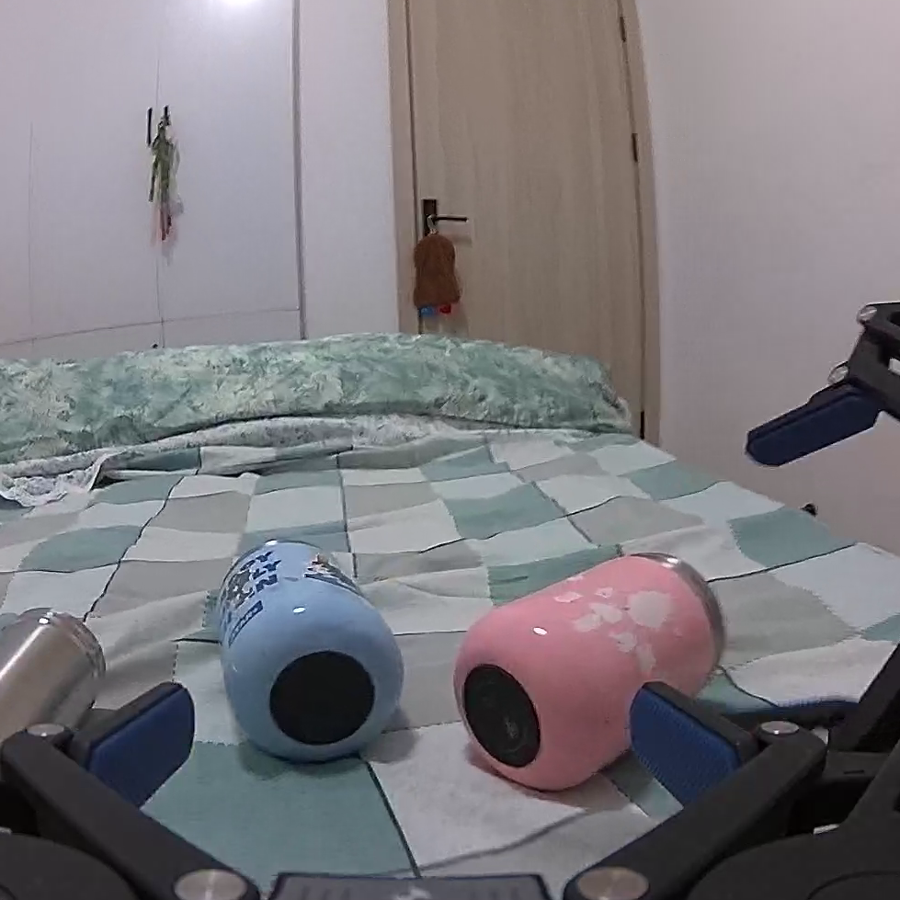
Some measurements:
If the robot kept only the right half of the image, would the blue cup at [308, 651] still be visible?
no
If the blue cup at [308, 651] were shoved straight toward the pink cup at [579, 669], which way would it slide in the camera's view, right or left?
right
